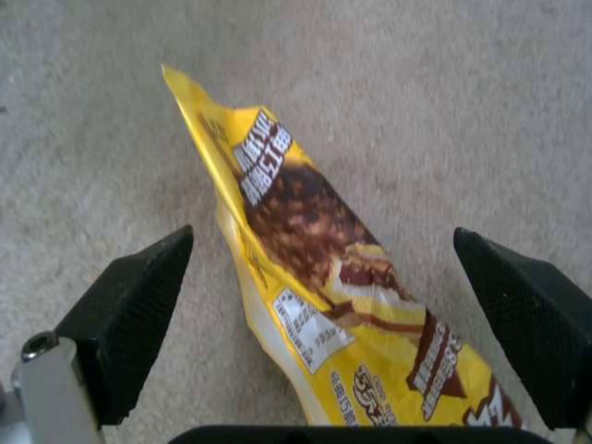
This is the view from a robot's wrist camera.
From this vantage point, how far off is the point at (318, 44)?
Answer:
17.7 centimeters
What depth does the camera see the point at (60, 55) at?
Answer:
17.1 centimeters
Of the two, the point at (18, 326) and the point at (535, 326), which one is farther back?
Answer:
The point at (18, 326)
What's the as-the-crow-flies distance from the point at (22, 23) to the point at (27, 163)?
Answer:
7.4 centimeters
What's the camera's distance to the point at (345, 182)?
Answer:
15.4 centimeters
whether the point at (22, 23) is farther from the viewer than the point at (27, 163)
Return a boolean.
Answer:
True
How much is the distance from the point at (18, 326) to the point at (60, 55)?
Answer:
11.5 centimeters
